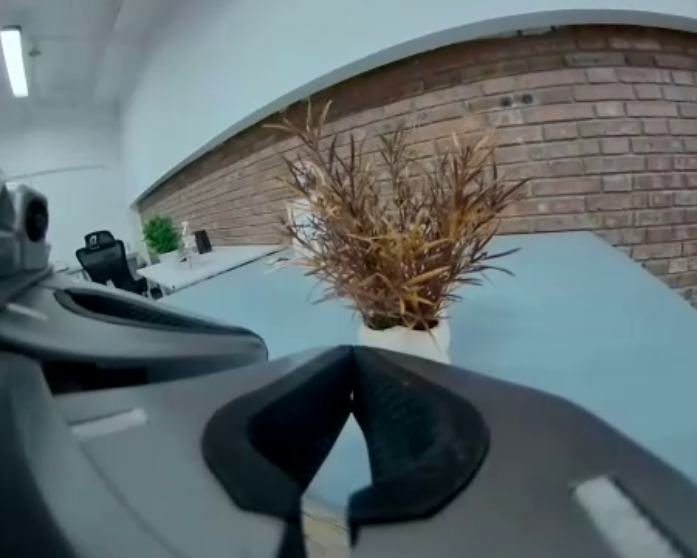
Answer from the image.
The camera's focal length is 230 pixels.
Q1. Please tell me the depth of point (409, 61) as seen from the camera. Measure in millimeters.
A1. 581 millimeters

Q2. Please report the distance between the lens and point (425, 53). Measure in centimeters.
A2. 54.6 centimeters

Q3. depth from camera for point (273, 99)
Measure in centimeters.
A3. 77.3 centimeters

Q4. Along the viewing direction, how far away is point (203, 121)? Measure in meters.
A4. 1.057 meters

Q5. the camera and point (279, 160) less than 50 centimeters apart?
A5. no

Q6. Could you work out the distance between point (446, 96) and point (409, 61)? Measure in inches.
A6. 7.7 inches

